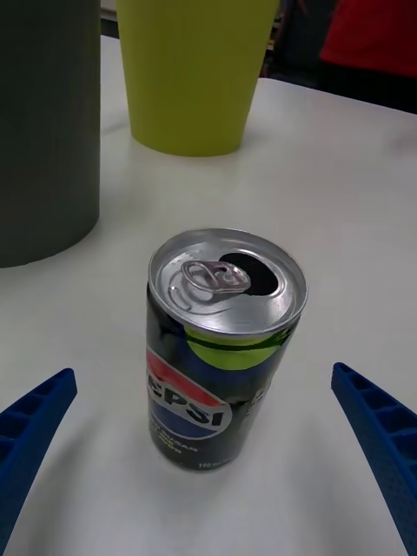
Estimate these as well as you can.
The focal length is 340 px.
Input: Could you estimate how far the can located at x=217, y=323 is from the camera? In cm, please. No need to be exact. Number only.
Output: 10
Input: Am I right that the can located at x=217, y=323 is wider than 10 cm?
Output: No.
